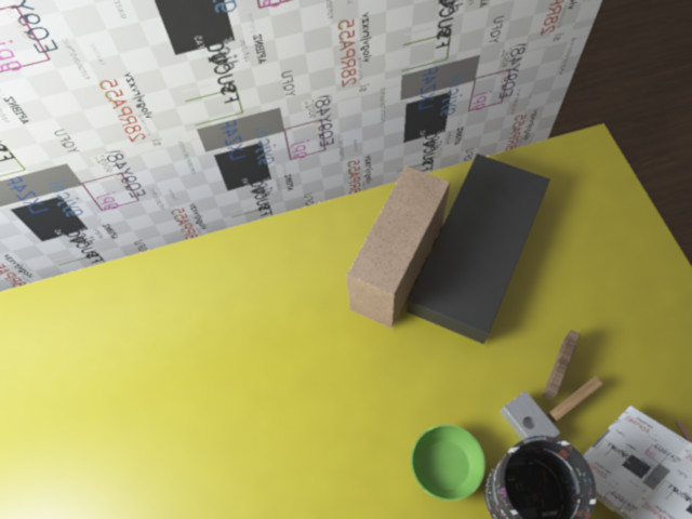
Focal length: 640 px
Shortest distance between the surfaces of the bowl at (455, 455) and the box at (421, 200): 14.3 centimeters
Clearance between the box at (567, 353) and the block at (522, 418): 2.0 centimeters
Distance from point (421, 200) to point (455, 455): 31.7 centimeters
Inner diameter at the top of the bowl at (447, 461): 8.2 centimeters
